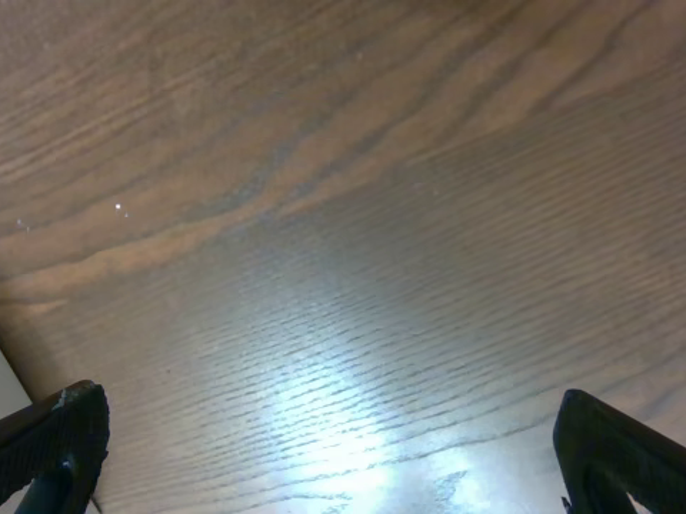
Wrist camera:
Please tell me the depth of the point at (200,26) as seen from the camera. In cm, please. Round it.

Its depth is about 23 cm.

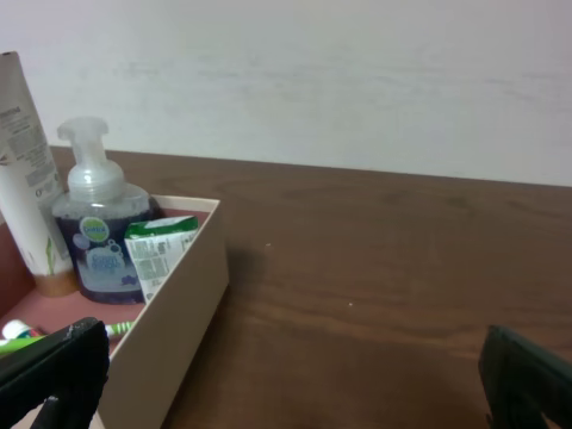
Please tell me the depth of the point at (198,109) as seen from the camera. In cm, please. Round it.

Its depth is about 63 cm.

